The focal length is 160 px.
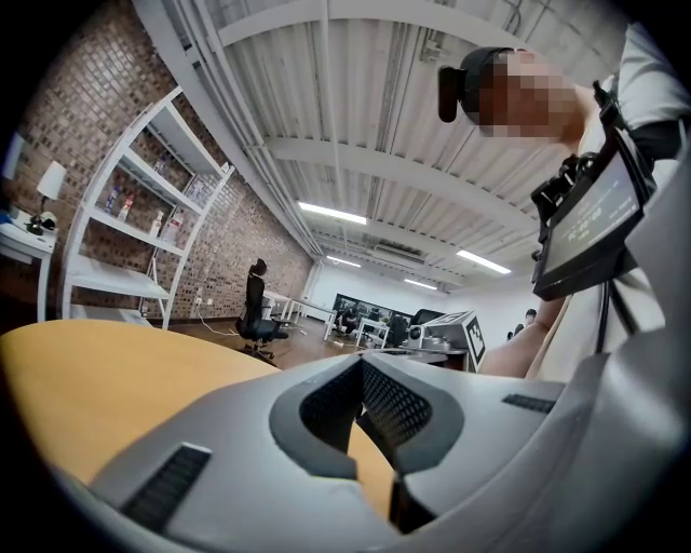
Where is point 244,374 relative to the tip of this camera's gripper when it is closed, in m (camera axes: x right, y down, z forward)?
(-0.403, 0.313, 0.334)

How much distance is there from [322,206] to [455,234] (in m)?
2.363

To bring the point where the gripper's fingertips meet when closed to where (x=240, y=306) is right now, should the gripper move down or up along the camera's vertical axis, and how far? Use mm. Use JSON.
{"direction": "down", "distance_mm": 653}

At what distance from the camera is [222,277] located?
7.119 ft

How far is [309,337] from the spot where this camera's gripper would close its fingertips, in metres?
3.765

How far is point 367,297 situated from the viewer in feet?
15.064

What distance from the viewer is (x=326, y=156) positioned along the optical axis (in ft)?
5.619

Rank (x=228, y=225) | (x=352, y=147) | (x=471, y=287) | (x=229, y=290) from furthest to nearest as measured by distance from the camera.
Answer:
(x=471, y=287) > (x=229, y=290) > (x=228, y=225) > (x=352, y=147)

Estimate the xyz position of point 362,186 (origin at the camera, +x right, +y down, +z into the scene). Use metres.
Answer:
(0.078, -1.327, 2.401)

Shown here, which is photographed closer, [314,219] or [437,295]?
[314,219]

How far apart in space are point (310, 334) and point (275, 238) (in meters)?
2.390

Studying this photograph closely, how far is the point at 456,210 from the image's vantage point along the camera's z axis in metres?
2.146

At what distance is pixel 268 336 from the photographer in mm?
1604

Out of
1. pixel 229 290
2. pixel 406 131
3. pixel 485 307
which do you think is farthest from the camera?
pixel 485 307

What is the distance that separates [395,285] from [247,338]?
12.764 feet

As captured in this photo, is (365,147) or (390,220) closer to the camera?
(365,147)

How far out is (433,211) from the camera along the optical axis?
235.2cm

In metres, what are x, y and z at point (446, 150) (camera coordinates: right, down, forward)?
(0.986, -1.324, 1.423)

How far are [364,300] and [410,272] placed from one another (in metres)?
1.537

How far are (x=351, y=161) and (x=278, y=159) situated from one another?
137.0cm

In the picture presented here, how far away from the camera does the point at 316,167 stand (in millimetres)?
2215

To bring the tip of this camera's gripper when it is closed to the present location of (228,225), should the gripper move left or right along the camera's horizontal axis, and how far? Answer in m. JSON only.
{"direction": "left", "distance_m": 1.943}

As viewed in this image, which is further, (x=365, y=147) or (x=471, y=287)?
(x=471, y=287)

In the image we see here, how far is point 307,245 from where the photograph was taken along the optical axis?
458.6 cm

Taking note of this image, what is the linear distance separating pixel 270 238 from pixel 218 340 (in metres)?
2.247

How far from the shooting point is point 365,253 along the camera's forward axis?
177.34 inches

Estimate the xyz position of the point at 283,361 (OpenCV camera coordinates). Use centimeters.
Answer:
(-100.4, 124.5, 192.7)
